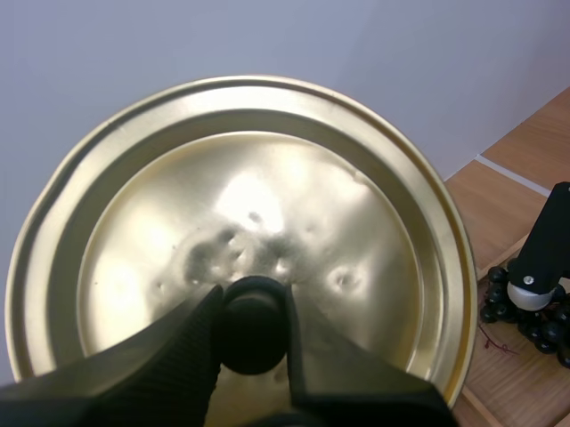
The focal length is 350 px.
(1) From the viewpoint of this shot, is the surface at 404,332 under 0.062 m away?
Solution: no
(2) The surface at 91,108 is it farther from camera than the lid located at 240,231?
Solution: yes
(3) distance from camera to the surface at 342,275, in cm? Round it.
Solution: 15 cm
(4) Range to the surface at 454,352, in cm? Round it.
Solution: 13 cm
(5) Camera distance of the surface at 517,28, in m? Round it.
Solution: 0.45 m
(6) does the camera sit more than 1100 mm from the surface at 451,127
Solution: no
